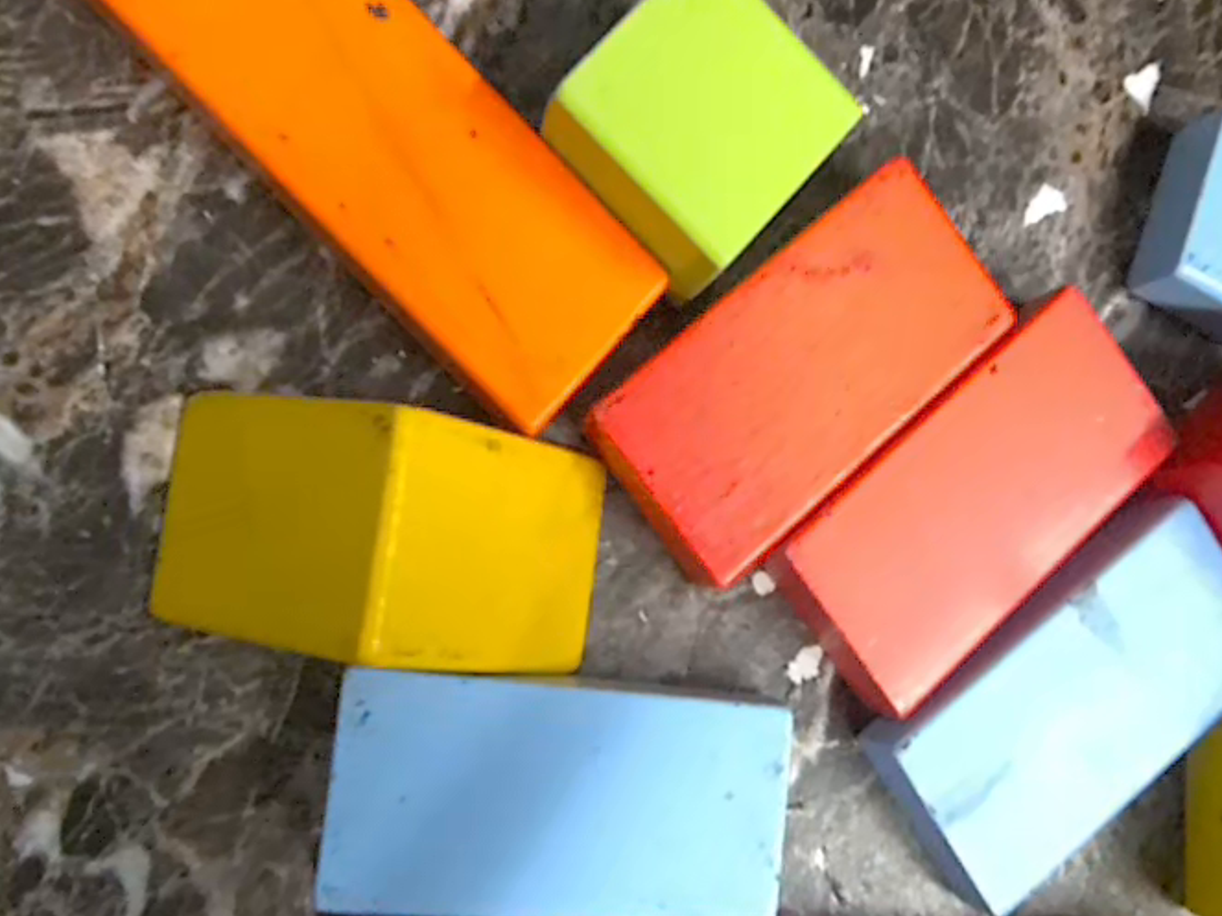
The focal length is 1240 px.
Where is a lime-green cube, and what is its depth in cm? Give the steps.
Position in the image: (703, 109)
Edge pixels: (610, 33), (780, 207)
Size in pixels = √((780 - 610)² + (207 - 33)²) = 243 px
Physical size ≈ 2.9 cm
Depth = focal length · physical size / size in pixels = 1240 · 2.9 / 243 = 14.8 cm
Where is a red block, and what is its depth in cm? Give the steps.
Position in the image: (924, 553)
Edge pixels: (826, 647), (1131, 364)
Size in pixels = √((1131 - 826)² + (647 - 364)²) = 416 px
Physical size ≈ 6.2 cm
Depth = focal length · physical size / size in pixels = 1240 · 6.2 / 416 = 18.5 cm
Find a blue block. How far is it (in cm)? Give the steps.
Position in the image: (518, 800)
Edge pixels: (329, 789), (781, 816)
Size in pixels = √((781 - 329)² + (816 - 789)²) = 453 px
Physical size ≈ 5.8 cm
Depth = focal length · physical size / size in pixels = 1240 · 5.8 / 453 = 15.9 cm
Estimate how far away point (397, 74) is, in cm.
16.3
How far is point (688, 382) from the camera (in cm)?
16.9
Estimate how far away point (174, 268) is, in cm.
16.8
